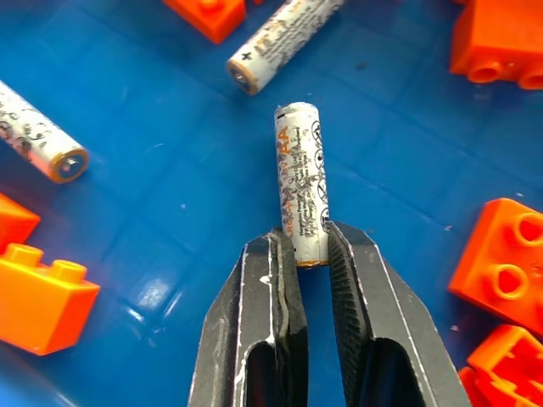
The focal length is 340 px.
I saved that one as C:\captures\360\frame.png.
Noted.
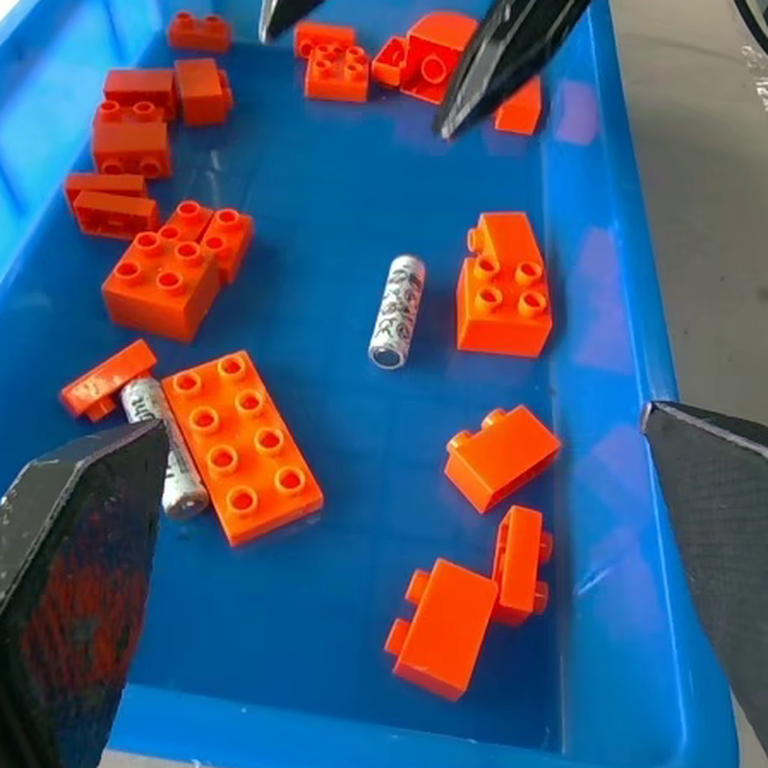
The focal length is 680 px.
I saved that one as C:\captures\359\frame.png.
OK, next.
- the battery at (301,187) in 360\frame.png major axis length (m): 0.048
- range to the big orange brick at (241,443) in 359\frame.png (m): 0.206
